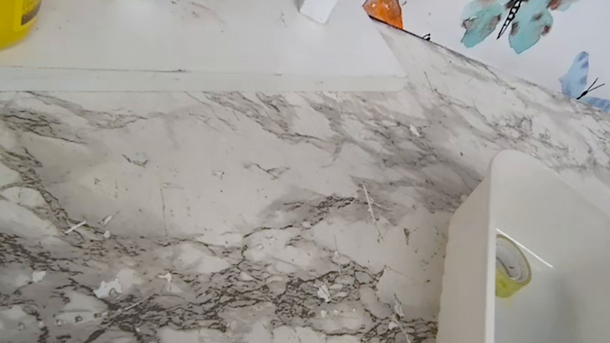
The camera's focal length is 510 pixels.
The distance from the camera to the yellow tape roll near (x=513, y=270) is 371 mm.
